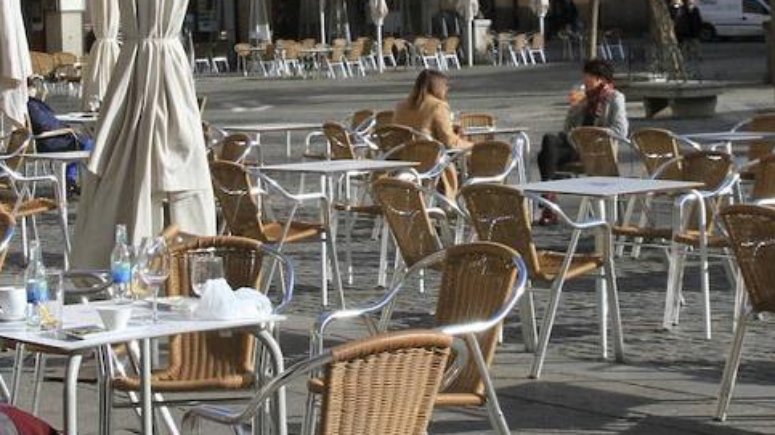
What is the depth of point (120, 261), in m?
5.662
